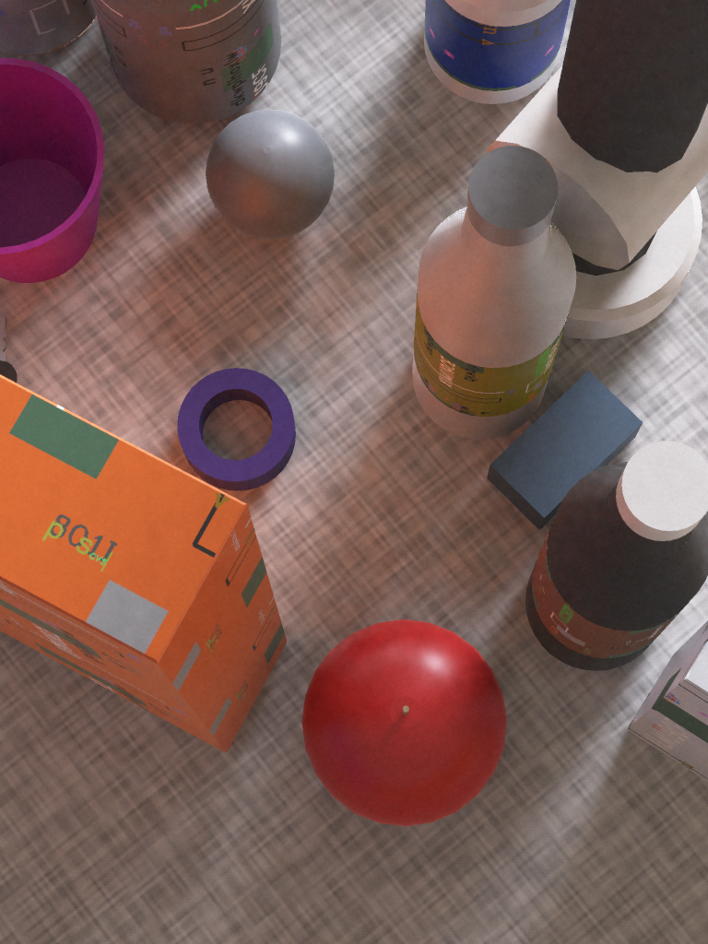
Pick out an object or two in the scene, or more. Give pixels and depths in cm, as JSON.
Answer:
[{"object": "ball", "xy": [270, 174], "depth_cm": 88.1}]

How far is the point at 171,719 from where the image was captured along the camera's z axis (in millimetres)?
850

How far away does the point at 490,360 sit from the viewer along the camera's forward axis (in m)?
0.789

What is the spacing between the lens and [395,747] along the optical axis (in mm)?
805

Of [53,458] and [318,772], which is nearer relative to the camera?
[53,458]

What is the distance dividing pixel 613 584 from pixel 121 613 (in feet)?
0.675

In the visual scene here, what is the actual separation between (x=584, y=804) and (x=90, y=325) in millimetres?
303

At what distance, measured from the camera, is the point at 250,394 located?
90.1cm

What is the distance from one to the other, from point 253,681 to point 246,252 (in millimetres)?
205

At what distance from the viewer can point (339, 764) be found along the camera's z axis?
0.815m

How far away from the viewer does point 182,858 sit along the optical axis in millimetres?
870

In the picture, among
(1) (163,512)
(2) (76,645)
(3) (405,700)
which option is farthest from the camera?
(3) (405,700)

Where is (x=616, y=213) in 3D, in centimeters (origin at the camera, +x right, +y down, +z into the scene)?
(9.8, -9.7, 77.2)

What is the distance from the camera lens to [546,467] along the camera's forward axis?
88.0cm

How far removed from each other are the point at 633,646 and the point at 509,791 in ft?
0.315

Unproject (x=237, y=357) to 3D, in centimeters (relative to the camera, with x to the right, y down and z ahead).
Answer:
(-5.2, -5.1, 92.0)

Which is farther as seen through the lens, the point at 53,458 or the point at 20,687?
the point at 20,687

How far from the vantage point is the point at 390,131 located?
943 millimetres
